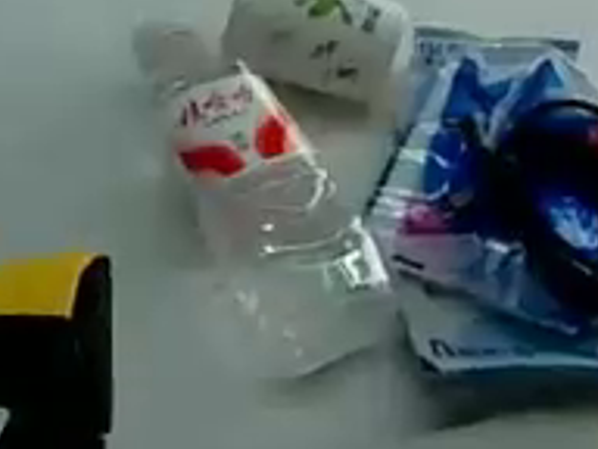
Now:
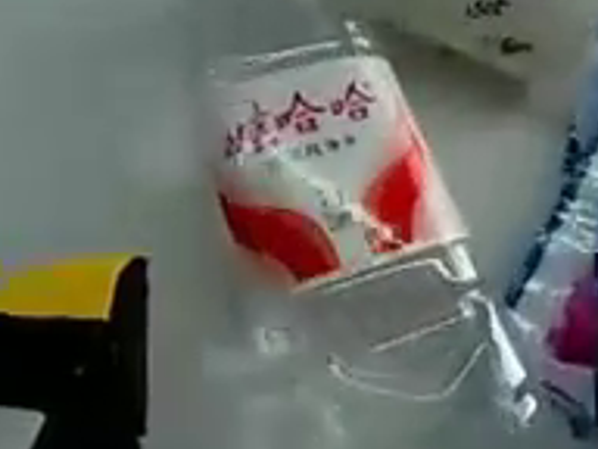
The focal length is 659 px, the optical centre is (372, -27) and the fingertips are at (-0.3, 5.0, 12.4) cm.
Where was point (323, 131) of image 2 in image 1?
[230, 108]
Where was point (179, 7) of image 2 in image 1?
[139, 84]
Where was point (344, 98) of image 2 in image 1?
[239, 91]
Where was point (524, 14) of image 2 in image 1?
[347, 48]
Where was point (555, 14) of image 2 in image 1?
[366, 46]
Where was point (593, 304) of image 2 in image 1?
[425, 214]
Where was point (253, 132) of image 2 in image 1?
[192, 115]
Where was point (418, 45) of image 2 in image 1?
[293, 88]
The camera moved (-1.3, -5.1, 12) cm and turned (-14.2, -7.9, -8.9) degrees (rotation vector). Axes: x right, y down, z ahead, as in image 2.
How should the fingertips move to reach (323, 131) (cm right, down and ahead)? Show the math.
Same point in image 1: (230, 108)
Lens distortion: small
Without the rotation = (230, 108) rotated by (14.2, 7.9, 8.9) degrees = (319, -74)
Parallax in y = -74 − 131 = -205 px
Pixels from centre = -74 − (-27) = -47 px
Depth = (focal length × move down − pixels from centre × move ahead) / parallax = (659 × (-5.1) − (-47) × 12) / (-205) = (-3360.9 − (-564)) / (-205) = -2796.9 / (-205) = 13.6 cm
Right of the camera = (x − centre x) × depth / focal length = (323 − 372) × 13.6 / 659 = -1.0 cm
Down from the camera = (y − centre y) × depth / focal length = (131 − (-27)) × 13.6 / 659 = 3.3 cm
Offset = (right, down, depth) − fingertips = (-1.0, 3.3, 13.6) − (-0.3, 5.0, 12.4) = (-0.7, -1.7, 1.2) cm
Between the fingers? maybe
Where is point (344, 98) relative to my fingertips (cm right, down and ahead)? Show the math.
Same point in image 1: (239, 91)
Lens distortion: small
Without the rotation = (239, 91) rotated by (14.2, 7.9, 8.9) degrees = (329, -88)
Parallax in y = -88 − 98 = -186 px
Pixels from centre = -88 − (-27) = -61 px
Depth = (focal length × move down − pixels from centre × move ahead) / parallax = (659 × (-5.1) − (-61) × 12) / (-186) = (-3360.9 − (-732)) / (-186) = -2628.9 / (-186) = 14.1 cm
Right of the camera = (x − centre x) × depth / focal length = (344 − 372) × 14.1 / 659 = -0.6 cm
Down from the camera = (y − centre y) × depth / focal length = (98 − (-27)) × 14.1 / 659 = 2.7 cm
Offset = (right, down, depth) − fingertips = (-0.6, 2.7, 14.1) − (-0.3, 5.0, 12.4) = (-0.3, -2.3, 1.7) cm
Between the fingers? no
